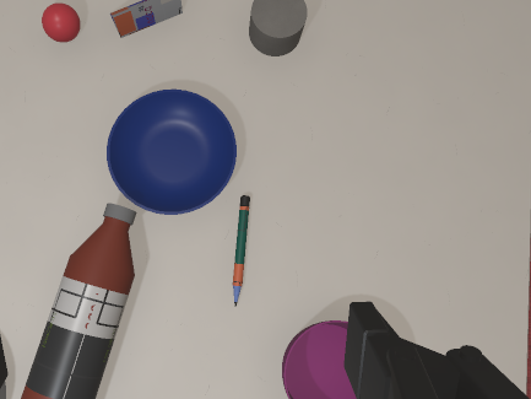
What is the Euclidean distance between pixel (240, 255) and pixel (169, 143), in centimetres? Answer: 14
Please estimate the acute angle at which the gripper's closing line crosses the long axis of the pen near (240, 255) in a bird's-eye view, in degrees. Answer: 83
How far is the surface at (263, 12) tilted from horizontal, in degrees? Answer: 0
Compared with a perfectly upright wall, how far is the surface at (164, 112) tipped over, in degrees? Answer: 57
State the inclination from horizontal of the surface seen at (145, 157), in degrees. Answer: 1
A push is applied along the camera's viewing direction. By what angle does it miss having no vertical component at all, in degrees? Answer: 77
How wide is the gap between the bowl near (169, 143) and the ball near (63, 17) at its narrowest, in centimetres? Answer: 10
